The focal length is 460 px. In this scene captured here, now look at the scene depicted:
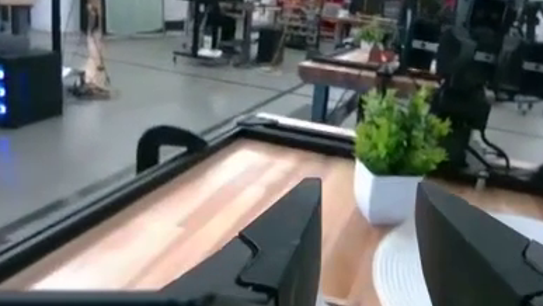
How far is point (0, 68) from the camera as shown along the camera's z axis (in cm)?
324.3

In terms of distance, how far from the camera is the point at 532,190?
0.68 m

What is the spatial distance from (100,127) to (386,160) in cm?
329.9

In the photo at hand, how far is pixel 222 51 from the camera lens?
215.42 inches

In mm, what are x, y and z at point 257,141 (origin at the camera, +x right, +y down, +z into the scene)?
(-22, -23, 841)

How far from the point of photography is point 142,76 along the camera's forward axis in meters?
4.97

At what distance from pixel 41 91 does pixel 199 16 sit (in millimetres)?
2269

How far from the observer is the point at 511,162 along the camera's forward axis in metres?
0.73

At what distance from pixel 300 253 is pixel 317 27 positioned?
199.68 inches

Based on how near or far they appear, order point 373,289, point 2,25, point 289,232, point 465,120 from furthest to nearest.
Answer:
point 2,25, point 465,120, point 373,289, point 289,232

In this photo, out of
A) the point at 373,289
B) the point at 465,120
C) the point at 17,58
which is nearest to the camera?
the point at 373,289

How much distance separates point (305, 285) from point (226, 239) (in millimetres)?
438

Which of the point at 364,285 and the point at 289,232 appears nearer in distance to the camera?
the point at 289,232

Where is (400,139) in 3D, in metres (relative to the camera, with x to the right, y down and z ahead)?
(0.153, -0.016, 0.523)

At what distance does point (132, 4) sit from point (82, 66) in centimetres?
172.3

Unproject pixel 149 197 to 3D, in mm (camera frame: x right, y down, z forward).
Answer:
(-149, 54, 597)

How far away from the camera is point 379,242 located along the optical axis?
20.33 inches

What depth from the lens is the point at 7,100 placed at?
3300mm

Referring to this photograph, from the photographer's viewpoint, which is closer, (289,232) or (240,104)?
(289,232)

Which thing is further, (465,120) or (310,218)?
(465,120)

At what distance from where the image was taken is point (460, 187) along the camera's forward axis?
68.7 centimetres

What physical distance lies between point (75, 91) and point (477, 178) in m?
4.11

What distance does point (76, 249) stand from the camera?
48.0 centimetres
